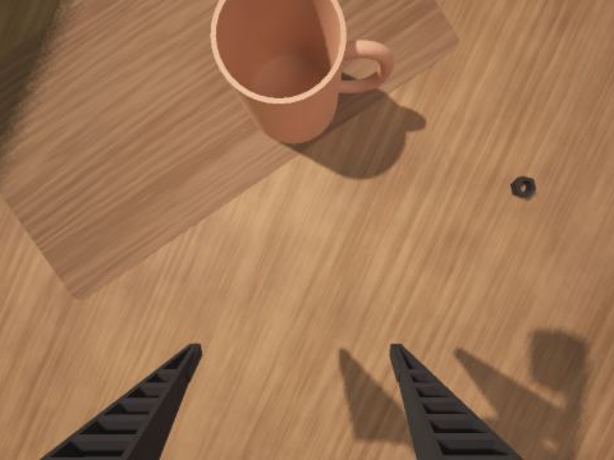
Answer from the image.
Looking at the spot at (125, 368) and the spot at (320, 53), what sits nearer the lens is the spot at (320, 53).
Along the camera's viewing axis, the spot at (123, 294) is 29.0 cm out.
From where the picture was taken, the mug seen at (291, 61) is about 27.3 cm away.
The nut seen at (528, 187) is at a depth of 26.7 cm.
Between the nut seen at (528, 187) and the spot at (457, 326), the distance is 13.7 cm.
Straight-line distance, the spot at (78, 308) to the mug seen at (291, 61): 28.5 cm.
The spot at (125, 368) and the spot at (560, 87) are 45.7 cm apart.
